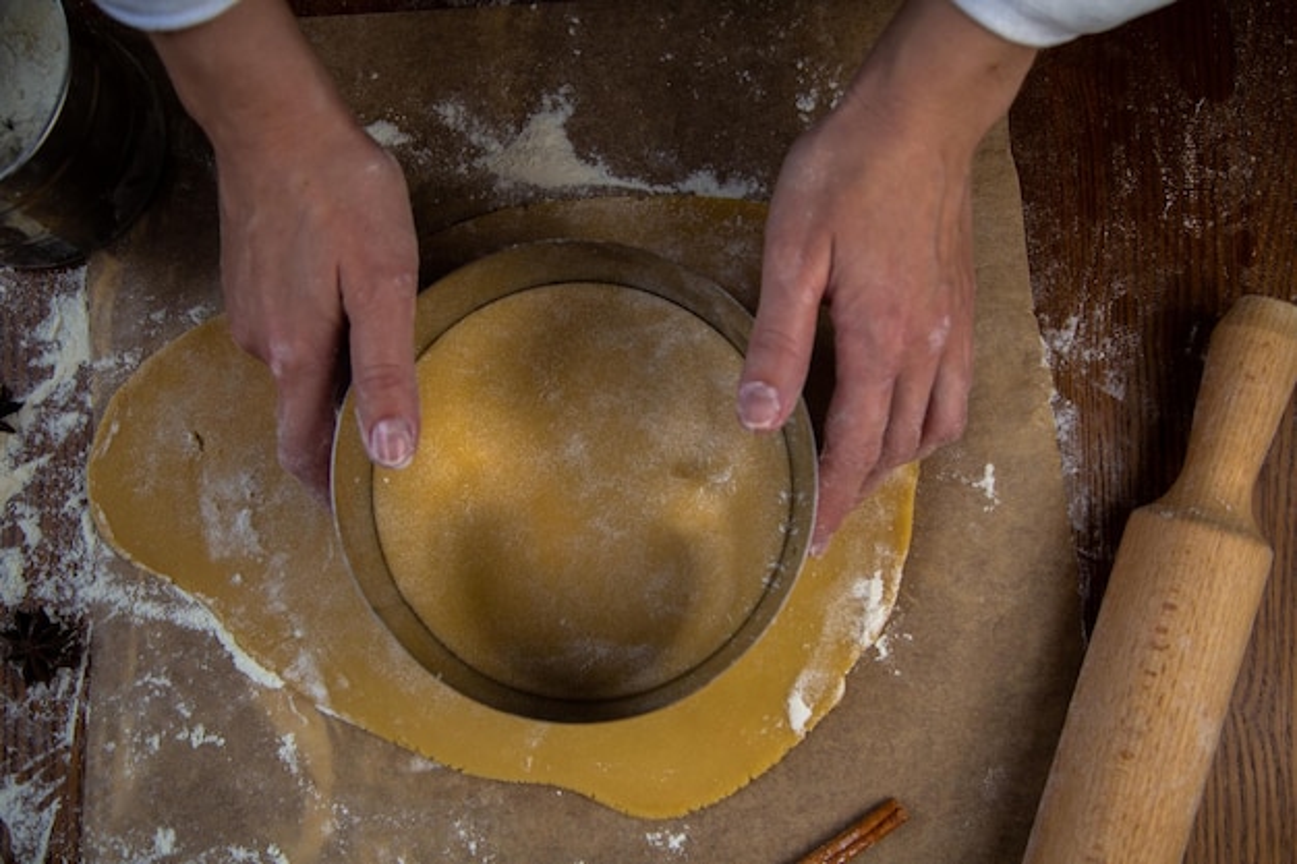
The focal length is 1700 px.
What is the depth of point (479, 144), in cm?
67.1
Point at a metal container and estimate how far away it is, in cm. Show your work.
Pixel: (450, 315)
Opposite edges: (533, 717), (599, 245)
Size in pixels = sqrt((599 - 533)**2 + (717 - 245)**2) = 477 px
Real size ~ 17.1 cm
Depth = focal length * real size / size in pixels = 1700 * 17.1 / 477 = 60.9 cm
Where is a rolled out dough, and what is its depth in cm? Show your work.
Pixel: (357, 668)
Opposite edges: (90, 481), (817, 717)
Size in pixels = sqrt((817 - 90)**2 + (717 - 481)**2) = 764 px
Real size ~ 28.8 cm
Depth = focal length * real size / size in pixels = 1700 * 28.8 / 764 = 64.1 cm
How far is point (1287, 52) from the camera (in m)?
0.676
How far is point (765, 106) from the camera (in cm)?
67.2
